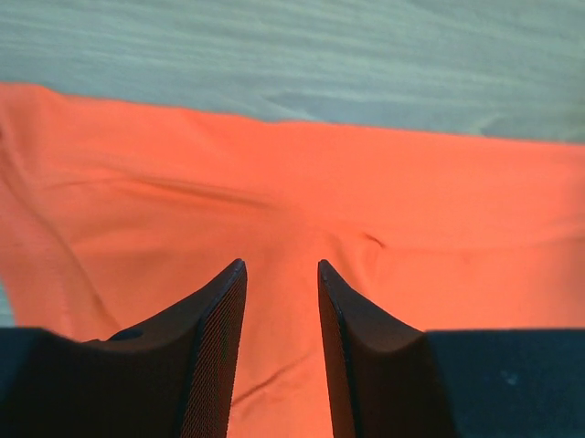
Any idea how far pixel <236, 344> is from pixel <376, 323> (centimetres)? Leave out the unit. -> 6.2
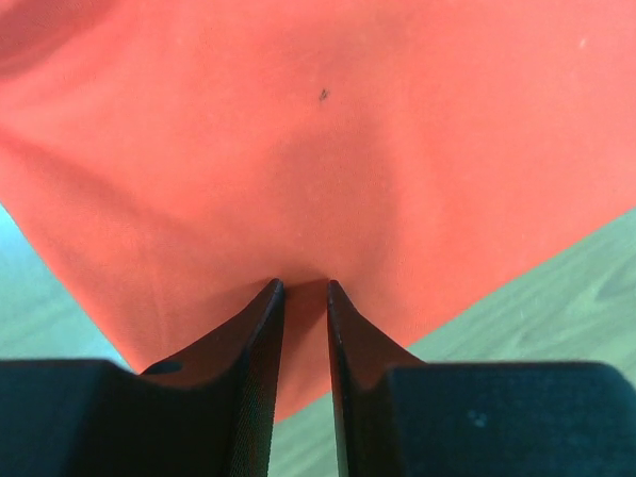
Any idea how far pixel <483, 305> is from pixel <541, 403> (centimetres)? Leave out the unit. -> 15.9
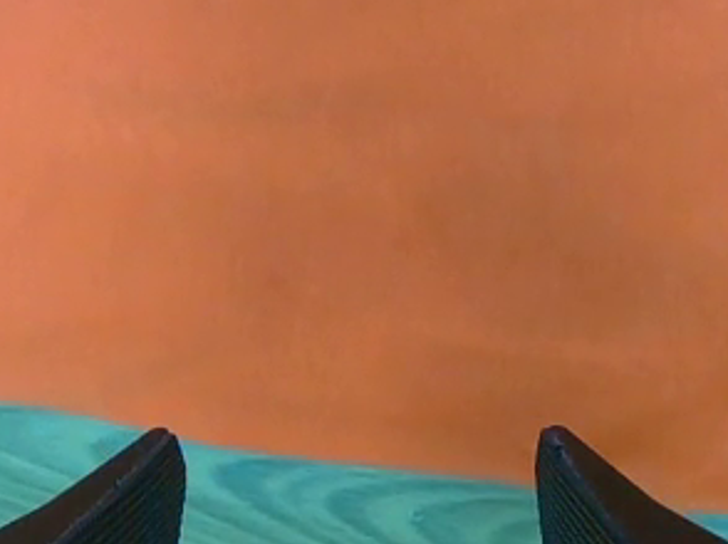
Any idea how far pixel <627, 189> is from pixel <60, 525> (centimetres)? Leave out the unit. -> 13.3
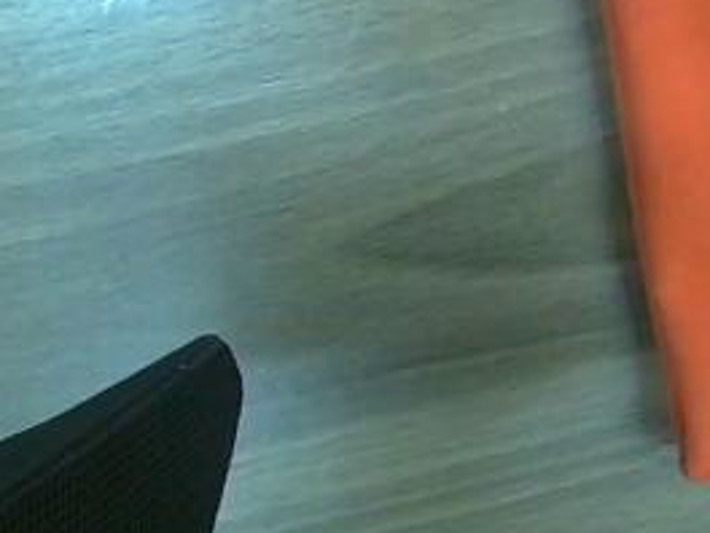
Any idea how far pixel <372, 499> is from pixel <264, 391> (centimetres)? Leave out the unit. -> 2.9
